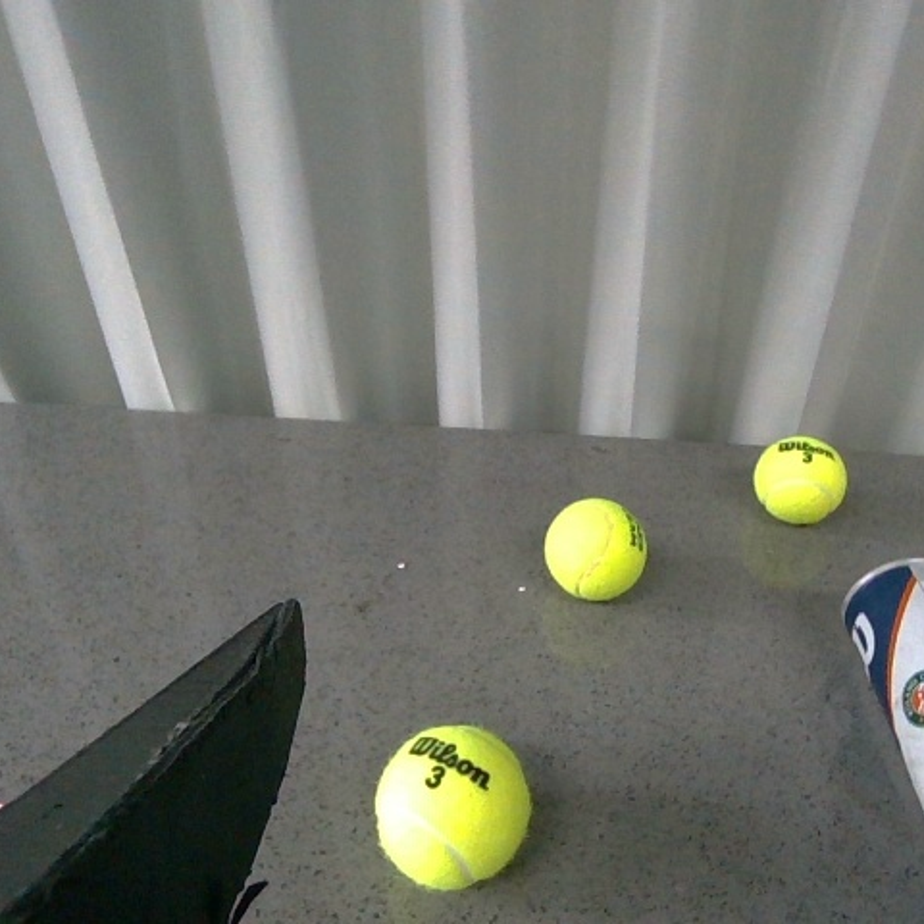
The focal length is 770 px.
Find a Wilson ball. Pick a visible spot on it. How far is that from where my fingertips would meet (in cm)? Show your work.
Where the fingertips would meet: at (609, 634), depth ≈ 10.2 cm
Wilson ball: at (451, 803), depth ≈ 31.7 cm
Forward = object depth - fingertip depth = 31.7 - 10.2 = 21.5 cm
Right of the fingertips ≈ -4.6 cm
Down from the fingertips ≈ 11.6 cm
Distance = sqrt(forward^2 + right^2 + down^2) = sqrt(21.5^2 + (-4.6)^2 + 11.6^2) = 24.9 cm
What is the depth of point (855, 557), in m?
0.58
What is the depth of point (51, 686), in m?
0.43
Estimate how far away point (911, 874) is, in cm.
36.0
